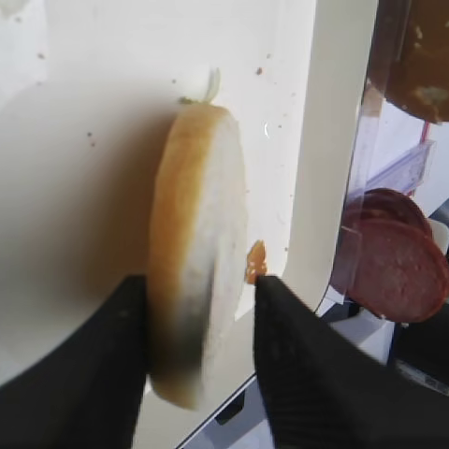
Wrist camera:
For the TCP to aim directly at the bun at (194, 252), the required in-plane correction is 0 cm to the left and 2 cm up.
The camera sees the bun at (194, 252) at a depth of 11 cm.
